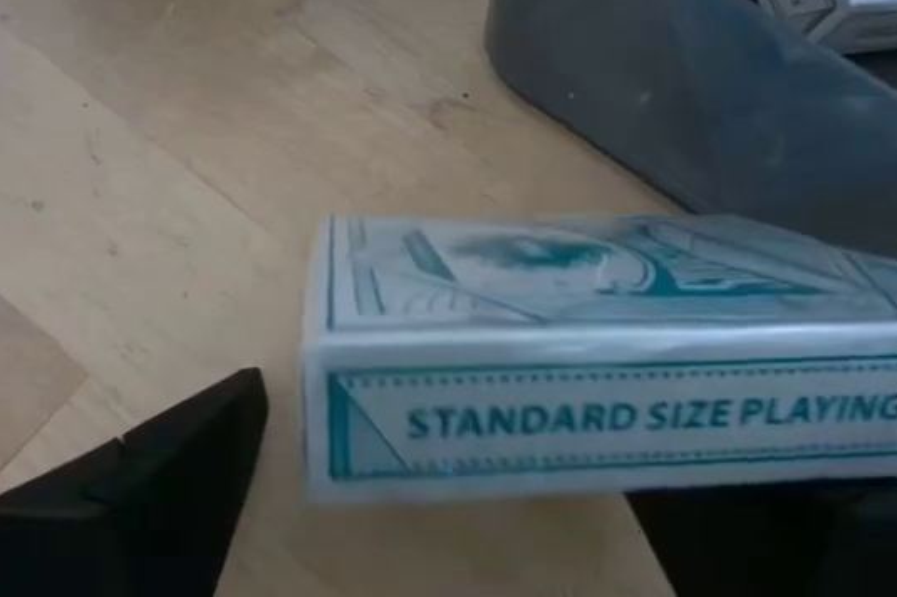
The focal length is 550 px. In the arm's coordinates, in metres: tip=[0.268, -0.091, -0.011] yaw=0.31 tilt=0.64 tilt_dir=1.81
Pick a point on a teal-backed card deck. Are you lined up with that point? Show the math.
Teal-backed card deck: at (557, 354)
Where the gripper would land if lowered vertically: (427, 390)
Gap right in the picture ~ 0.004 m
Gap up in the picture ~ -0.003 m
Picture right, in the arm's axes = (cos(yaw), sin(yaw)) = (cos(0.31), sin(0.31)) = (0.952, 0.305)
Picture up, in the arm's axes = (-sin(yaw), cos(yaw)) = (-0.305, 0.952)
Move = gap right * picture right + gap up * picture up = 0.004 * (0.952, 0.305) + (-0.003) * (-0.305, 0.952) = (0.005, -0.002) m
Target = tip + move = (0.268, -0.091) + (0.005, -0.002) = (0.273, -0.093) m
Length of the move = sqrt(0.005**2 + (-0.002)**2) = 0.005 m
Lined up (within 0.02 m)? 0.005 < 0.02, so yes
